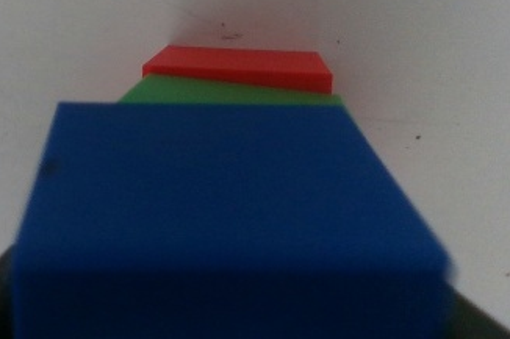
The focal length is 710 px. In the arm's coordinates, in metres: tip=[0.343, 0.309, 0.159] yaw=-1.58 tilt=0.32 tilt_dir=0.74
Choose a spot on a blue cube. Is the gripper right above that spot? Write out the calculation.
Blue cube: pixel (232, 261)
Where the gripper would land: (200, 297)
Offset right in the image ≈ 0.009 m
Offset up in the image ≈ 0.017 m
Image right, in the arm's axes = (cos(yaw), sin(yaw)) = (cos(-1.58), sin(-1.58)) = (-0.009, -1.000)
Image up, in the arm's axes = (-sin(yaw), cos(yaw)) = (1.000, -0.009)
Move = offset right × image right + offset up × image up = 0.009 × (-0.009, -1.000) + 0.017 × (1.000, -0.009) = (0.017, -0.009) m
Target = tip + move = (0.343, 0.309) + (0.017, -0.009) = (0.360, 0.300) m
Distance to move = √(0.017² + (-0.009)²) = 0.019 m
Lined up (within 0.02 m)? 0.019 < 0.02, so yes
